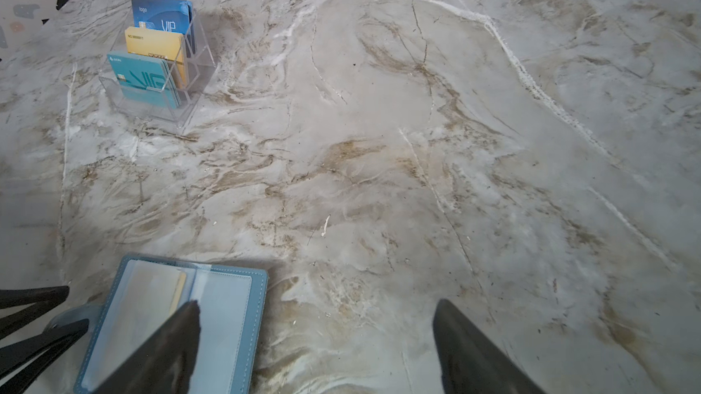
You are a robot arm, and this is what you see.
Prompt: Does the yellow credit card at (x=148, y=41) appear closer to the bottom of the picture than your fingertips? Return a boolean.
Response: false

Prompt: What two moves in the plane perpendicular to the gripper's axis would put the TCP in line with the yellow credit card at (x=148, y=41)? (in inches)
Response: 7.9 in left and 2.2 in up

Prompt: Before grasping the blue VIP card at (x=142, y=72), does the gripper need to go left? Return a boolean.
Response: true

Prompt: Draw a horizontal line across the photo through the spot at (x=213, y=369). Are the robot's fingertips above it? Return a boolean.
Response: true

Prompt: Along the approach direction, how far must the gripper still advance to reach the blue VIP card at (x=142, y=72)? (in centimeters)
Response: 26.4 cm

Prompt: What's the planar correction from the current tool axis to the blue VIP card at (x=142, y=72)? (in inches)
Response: 8.1 in left and 1.1 in up

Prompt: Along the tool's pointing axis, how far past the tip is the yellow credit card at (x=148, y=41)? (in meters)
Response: 0.284 m

